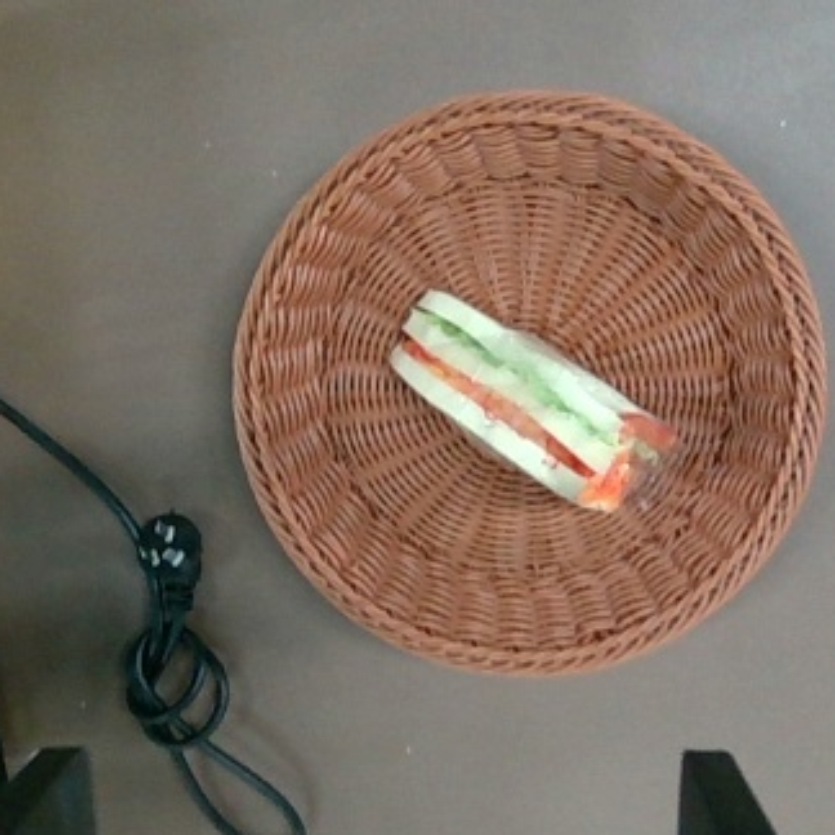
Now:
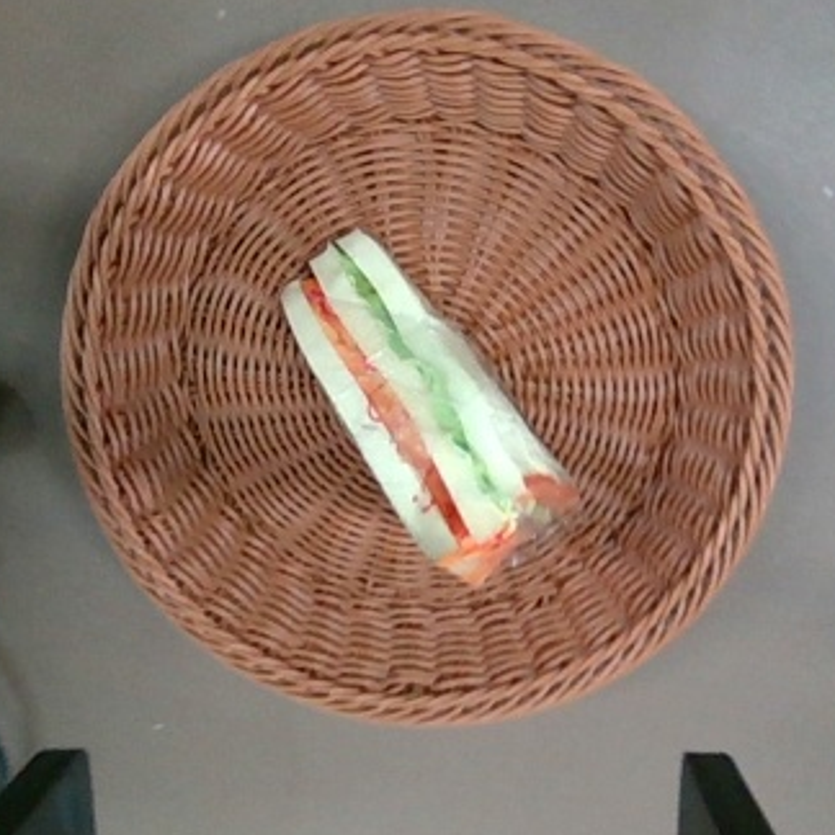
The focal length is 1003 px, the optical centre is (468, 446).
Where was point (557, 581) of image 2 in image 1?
[686, 511]
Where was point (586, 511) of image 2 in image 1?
[687, 445]
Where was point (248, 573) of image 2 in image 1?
[439, 589]
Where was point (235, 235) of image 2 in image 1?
[340, 331]
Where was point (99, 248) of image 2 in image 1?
[247, 373]
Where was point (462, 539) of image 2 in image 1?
[591, 478]
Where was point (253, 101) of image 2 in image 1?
[322, 224]
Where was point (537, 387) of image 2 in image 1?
[610, 360]
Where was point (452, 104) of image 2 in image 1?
[466, 170]
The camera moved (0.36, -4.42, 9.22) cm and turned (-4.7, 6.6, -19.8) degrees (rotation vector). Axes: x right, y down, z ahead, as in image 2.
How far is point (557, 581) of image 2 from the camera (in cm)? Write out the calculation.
In image 1: (686, 511)
Lens distortion: small
With the camera's turn undone = (686, 511) rotated by (4.7, -6.6, 19.8) degrees = (549, 479)
Shift in y = 479 - 581 = -102 px
Pixels from centre = 479 - 446 = 33 px
Depth = (focal length × move down - pixels from centre × move ahead) / shift = (1003 × (-4.42) - 33 × 9.22) / (-102) = (-4433.26 - 304.26) / (-102) = -4737.52 / (-102) = 46.4 cm
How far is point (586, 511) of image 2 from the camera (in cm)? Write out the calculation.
In image 1: (687, 445)
Lens distortion: small
With the camera's turn undone = (687, 445) rotated by (4.7, -6.6, 19.8) degrees = (572, 418)
Shift in y = 418 - 511 = -93 px
Pixels from centre = 418 - 446 = -28 px
Depth = (focal length × move down - pixels from centre × move ahead) / shift = (1003 × (-4.42) - (-28) × 9.22) / (-93) = (-4433.26 - (-258.16)) / (-93) = -4175.1 / (-93) = 44.9 cm
